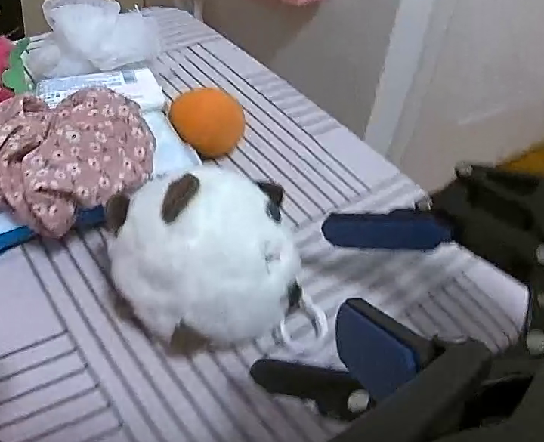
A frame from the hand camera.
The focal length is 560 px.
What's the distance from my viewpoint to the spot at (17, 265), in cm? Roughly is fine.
approx. 26 cm
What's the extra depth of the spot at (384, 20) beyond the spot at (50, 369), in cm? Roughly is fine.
approx. 66 cm
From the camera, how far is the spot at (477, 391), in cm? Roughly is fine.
approx. 9 cm
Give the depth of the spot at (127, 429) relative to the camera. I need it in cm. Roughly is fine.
approx. 21 cm
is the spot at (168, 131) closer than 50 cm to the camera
yes
